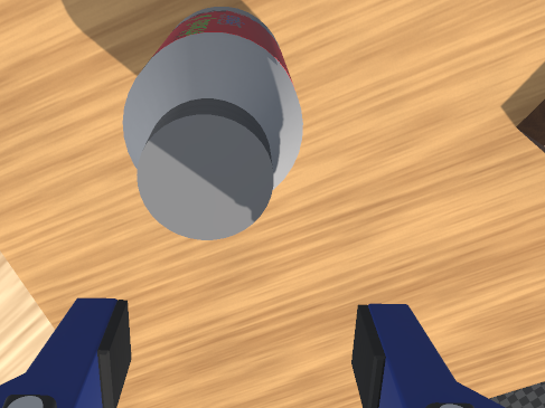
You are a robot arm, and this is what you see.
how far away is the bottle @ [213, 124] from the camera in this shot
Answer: As far as I can tell, the bottle @ [213, 124] is 0.115m from the camera.
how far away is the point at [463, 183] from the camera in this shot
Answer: As far as I can tell, the point at [463, 183] is 0.253m from the camera.
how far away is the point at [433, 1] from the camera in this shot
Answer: As far as I can tell, the point at [433, 1] is 0.218m from the camera.
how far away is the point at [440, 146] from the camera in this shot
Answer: As far as I can tell, the point at [440, 146] is 0.245m from the camera.
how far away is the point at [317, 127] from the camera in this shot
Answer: As far as I can tell, the point at [317, 127] is 0.238m from the camera.
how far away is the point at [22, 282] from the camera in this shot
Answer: As far as I can tell, the point at [22, 282] is 0.264m from the camera.
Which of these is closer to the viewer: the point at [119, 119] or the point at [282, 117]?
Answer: In the depth comparison of the point at [119, 119] and the point at [282, 117], the closer one is the point at [282, 117].
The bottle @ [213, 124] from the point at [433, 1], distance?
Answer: The segment joining the bottle @ [213, 124] and the point at [433, 1] has a length of 0.143m.
